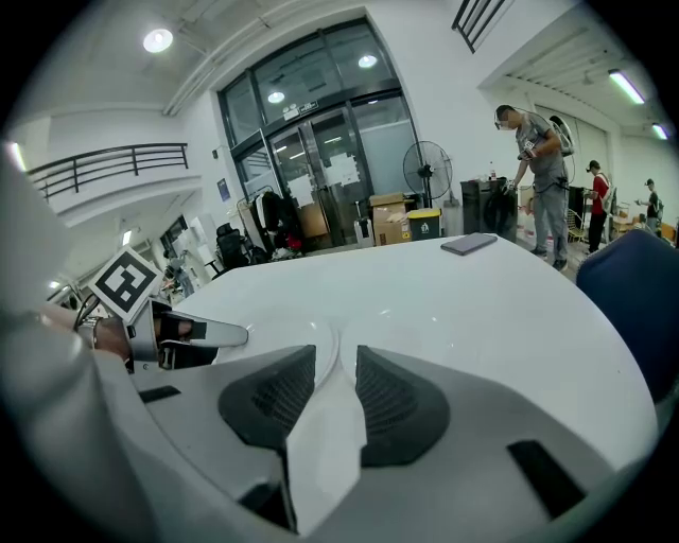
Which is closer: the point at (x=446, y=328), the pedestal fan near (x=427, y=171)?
point at (x=446, y=328)
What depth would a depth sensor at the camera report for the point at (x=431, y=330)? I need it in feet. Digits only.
0.6
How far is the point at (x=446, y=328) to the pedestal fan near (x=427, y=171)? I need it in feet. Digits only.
7.8
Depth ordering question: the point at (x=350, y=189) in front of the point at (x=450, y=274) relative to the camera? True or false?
False.
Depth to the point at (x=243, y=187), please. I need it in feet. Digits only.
10.2
